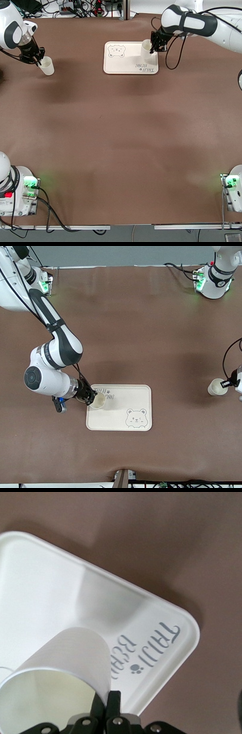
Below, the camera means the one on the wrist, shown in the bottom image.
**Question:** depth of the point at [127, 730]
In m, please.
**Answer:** 0.108 m

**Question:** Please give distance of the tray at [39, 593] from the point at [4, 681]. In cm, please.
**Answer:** 12.1 cm

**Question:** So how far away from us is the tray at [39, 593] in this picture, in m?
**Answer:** 0.241 m

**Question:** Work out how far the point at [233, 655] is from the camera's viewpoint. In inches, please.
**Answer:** 9.8 in

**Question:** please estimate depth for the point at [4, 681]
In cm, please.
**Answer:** 13.8 cm

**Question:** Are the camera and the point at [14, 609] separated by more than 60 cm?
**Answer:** No

